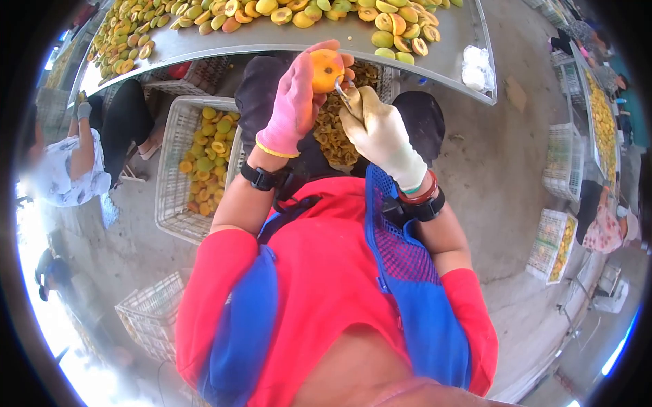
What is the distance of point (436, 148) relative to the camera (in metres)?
0.495

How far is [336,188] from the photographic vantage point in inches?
16.42

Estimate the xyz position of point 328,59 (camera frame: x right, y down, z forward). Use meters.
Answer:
(0.002, -0.178, 0.214)

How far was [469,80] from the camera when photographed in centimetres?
43.0

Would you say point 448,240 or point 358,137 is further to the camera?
point 448,240

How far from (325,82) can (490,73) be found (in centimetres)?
54.1

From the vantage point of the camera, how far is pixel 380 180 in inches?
15.28

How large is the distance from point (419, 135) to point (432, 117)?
71 millimetres

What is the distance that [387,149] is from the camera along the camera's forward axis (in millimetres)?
255

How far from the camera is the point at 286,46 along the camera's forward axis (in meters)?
0.413

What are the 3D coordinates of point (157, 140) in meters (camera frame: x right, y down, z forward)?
(-0.916, -0.335, 0.820)

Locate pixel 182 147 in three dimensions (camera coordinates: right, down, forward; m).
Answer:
(-0.623, -0.238, 0.727)

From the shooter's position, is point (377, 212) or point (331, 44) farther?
point (377, 212)

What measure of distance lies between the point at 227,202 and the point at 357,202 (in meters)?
0.222

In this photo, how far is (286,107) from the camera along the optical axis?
245mm

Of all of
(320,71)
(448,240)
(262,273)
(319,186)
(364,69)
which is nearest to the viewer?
(262,273)

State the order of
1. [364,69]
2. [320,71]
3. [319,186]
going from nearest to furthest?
1. [320,71]
2. [319,186]
3. [364,69]

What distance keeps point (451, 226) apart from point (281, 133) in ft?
0.985

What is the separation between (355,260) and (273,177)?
0.185 meters

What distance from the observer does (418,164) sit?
0.272 meters

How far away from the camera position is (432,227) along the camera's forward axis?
0.301 m

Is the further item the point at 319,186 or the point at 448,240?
the point at 319,186

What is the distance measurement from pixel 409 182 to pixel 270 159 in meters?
0.204
